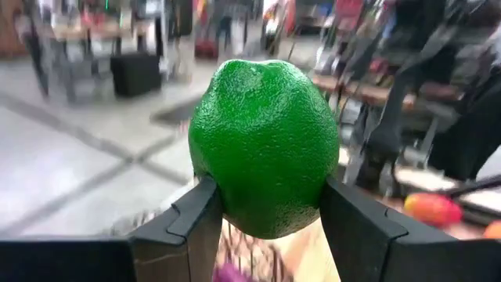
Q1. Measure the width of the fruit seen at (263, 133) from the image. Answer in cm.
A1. 6.0 cm

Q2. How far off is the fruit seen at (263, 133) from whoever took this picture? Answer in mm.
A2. 89 mm

